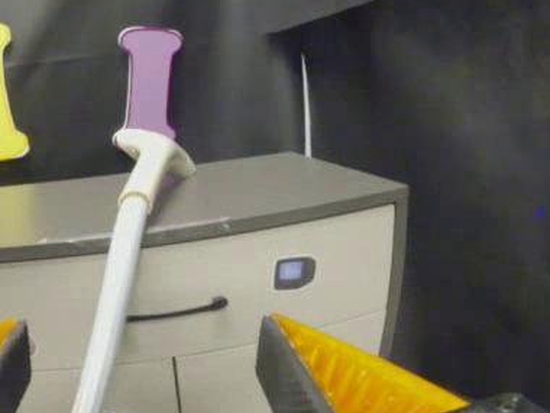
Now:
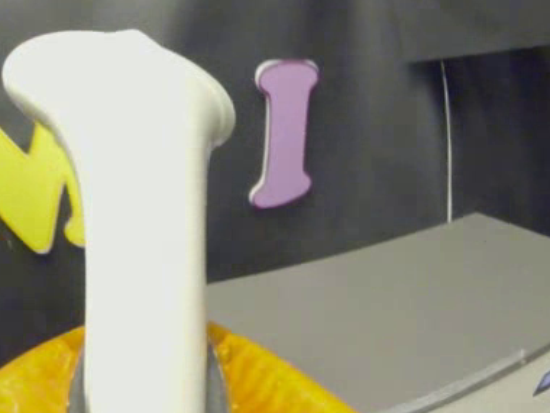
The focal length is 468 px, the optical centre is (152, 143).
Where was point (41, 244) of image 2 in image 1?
out of view
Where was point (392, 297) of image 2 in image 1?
hidden
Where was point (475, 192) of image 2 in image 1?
[327, 151]
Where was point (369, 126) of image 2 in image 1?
[226, 88]
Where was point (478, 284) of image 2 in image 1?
[227, 185]
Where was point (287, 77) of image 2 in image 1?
[149, 41]
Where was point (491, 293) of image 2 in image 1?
[231, 190]
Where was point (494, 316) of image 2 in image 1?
[215, 201]
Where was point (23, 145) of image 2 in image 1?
out of view
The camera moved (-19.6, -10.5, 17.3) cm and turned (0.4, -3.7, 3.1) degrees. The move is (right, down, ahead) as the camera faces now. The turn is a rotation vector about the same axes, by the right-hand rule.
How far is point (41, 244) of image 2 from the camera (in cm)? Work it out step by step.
Match in image 1: out of view, so can't triangulate
Estimated depth ≈ 68.3 cm
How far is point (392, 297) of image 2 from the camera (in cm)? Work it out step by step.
Match in image 1: hidden, so can't triangulate
Estimated depth ≈ 38.7 cm
